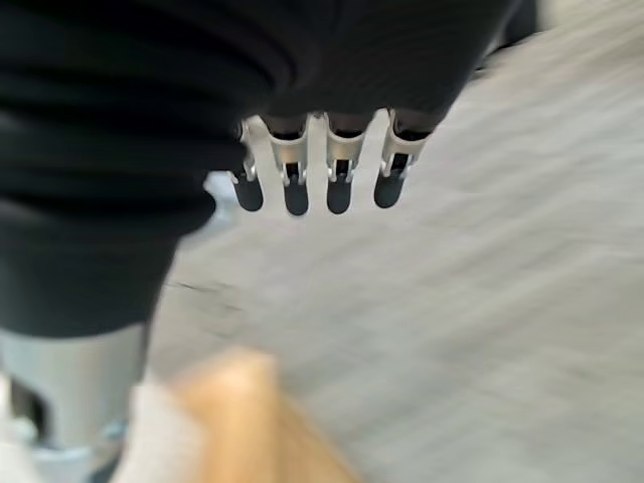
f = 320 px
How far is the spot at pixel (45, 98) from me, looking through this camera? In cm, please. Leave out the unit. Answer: 4.6
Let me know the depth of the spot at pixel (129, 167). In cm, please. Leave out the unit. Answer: 5.4
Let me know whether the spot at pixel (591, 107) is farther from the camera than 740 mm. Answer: Yes
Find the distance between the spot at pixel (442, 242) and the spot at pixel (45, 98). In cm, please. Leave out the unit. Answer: 88.9
